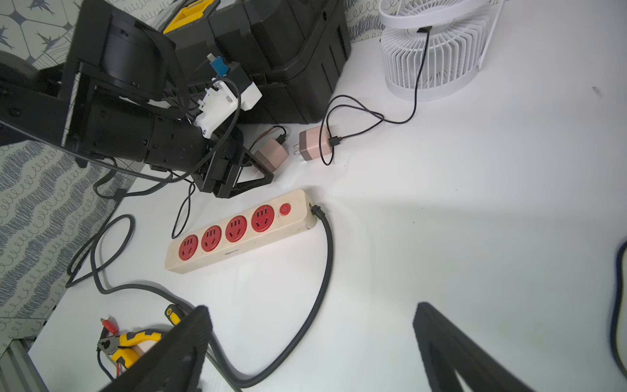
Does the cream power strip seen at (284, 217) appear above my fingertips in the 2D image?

yes

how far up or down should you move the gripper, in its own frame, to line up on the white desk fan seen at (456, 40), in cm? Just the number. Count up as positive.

12.4

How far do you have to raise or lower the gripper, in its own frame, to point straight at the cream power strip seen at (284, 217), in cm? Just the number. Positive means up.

-7.0

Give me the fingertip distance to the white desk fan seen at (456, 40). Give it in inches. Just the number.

13.0

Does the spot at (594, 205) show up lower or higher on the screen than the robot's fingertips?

higher

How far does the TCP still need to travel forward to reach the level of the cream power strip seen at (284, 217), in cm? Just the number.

18.6

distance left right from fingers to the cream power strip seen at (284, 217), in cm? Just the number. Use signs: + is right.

-3.7

